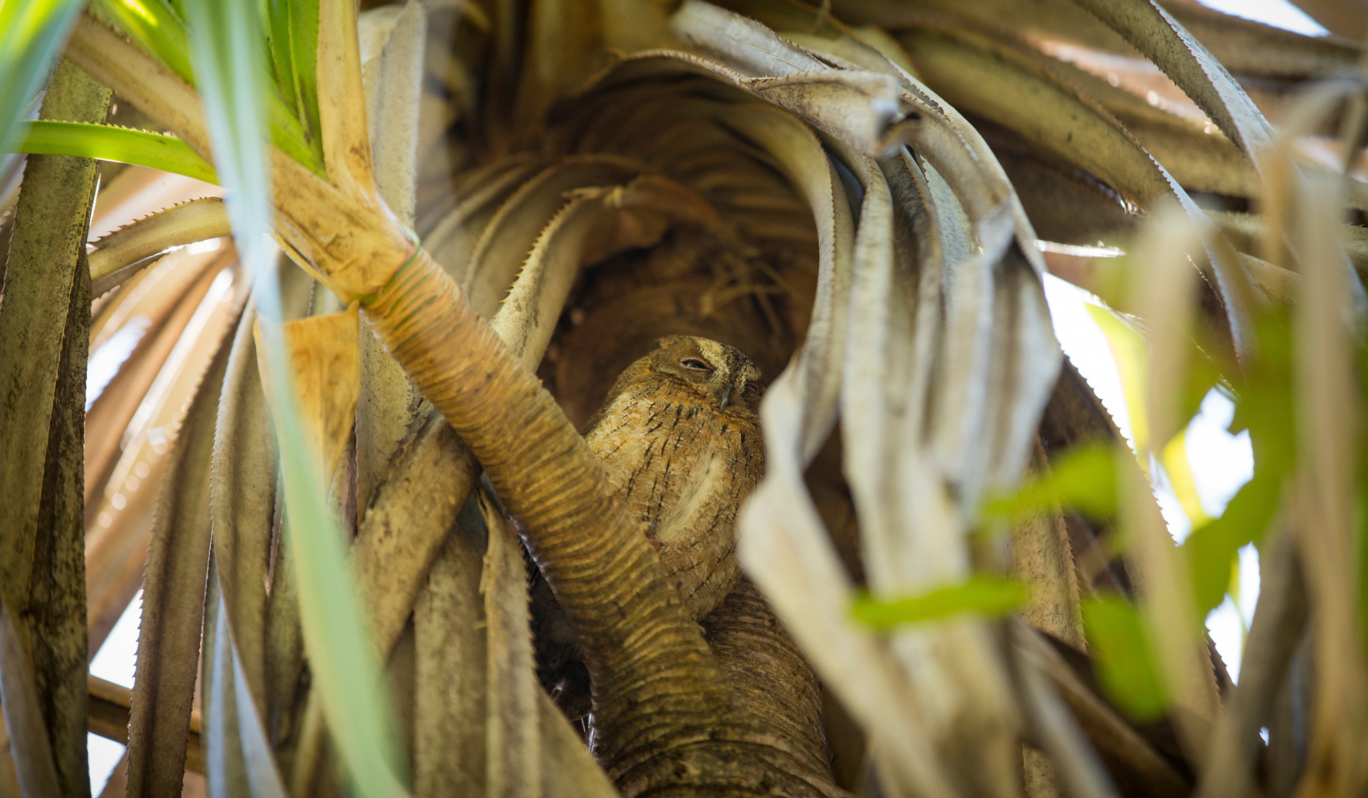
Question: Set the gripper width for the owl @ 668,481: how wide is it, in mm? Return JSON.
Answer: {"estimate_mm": 80}

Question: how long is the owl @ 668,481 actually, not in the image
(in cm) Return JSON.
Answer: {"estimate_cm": 19.0}

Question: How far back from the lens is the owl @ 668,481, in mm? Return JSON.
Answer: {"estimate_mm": 482}

